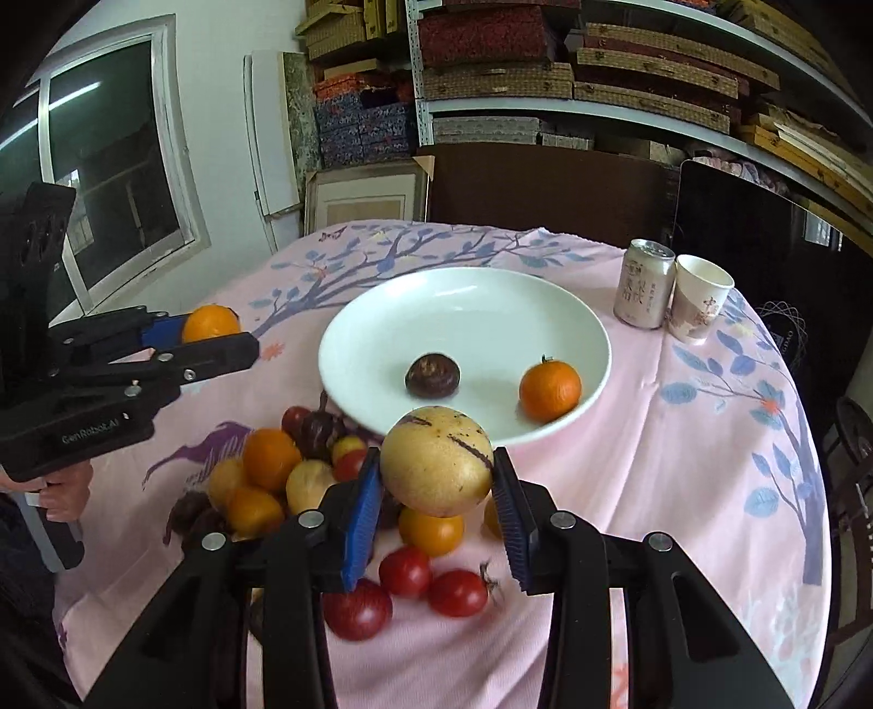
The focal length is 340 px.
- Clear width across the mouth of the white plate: 25 cm
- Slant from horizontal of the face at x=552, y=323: 28°
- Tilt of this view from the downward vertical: 51°
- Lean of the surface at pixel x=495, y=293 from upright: 62°
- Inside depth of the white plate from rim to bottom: 3 cm
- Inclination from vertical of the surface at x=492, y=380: 89°
